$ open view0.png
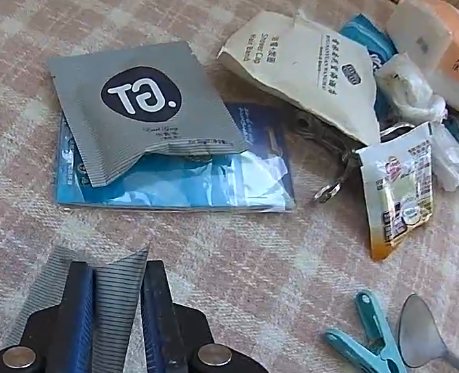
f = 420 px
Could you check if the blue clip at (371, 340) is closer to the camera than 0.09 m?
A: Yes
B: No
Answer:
B
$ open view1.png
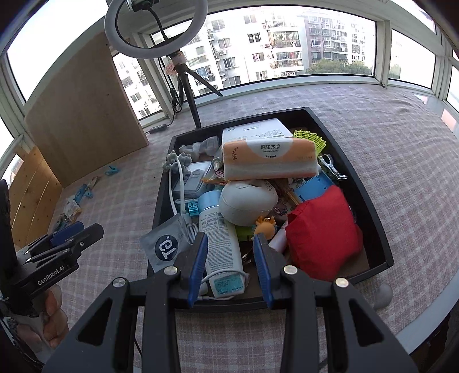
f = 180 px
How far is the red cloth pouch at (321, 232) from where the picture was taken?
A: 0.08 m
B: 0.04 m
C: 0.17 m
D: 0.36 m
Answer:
C
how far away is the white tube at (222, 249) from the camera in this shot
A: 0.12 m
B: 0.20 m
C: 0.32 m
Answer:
B
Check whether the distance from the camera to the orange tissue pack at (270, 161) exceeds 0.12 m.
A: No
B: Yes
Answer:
B
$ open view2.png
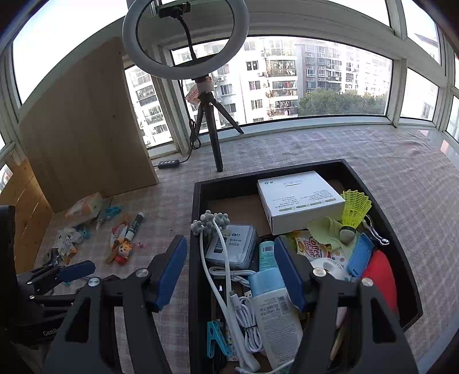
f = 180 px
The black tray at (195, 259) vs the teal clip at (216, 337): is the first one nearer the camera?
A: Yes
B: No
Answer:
B
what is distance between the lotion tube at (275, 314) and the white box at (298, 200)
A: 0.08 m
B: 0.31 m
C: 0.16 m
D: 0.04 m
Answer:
C
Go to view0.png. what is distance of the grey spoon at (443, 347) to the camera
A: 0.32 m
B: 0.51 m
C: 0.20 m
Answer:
C
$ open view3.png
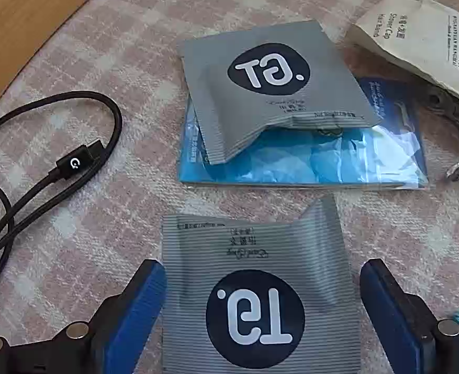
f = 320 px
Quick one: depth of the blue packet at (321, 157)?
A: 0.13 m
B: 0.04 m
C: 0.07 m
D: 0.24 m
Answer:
A
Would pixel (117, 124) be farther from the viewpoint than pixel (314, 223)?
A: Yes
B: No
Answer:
A
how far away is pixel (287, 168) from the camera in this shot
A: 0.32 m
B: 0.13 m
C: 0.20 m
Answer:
B
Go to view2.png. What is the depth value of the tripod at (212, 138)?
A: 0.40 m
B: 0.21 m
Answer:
A
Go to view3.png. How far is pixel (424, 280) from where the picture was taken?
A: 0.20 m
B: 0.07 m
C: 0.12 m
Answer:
C
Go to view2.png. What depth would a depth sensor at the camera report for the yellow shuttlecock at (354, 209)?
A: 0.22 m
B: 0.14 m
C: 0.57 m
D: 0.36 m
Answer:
A
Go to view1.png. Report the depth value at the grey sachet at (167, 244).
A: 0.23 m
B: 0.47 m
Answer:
A
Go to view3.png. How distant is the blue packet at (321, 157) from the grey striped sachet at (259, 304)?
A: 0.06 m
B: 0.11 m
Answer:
A
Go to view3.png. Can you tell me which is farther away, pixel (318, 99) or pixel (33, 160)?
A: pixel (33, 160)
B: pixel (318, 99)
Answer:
A
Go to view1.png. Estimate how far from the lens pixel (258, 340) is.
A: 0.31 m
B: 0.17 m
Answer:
B
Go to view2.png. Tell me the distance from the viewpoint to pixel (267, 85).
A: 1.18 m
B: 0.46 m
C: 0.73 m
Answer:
B
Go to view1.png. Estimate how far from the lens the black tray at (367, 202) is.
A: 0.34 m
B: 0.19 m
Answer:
B
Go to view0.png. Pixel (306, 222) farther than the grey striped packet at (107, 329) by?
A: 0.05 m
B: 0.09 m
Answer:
B
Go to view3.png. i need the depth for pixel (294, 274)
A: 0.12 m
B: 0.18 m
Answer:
A
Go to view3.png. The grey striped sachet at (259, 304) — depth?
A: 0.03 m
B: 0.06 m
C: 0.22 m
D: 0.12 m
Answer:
D
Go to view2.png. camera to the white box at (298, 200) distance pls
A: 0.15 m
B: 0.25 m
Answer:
B
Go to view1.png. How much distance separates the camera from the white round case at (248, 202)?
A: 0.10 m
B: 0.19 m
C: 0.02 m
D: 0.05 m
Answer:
B
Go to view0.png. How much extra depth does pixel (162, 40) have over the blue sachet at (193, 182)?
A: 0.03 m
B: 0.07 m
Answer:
A
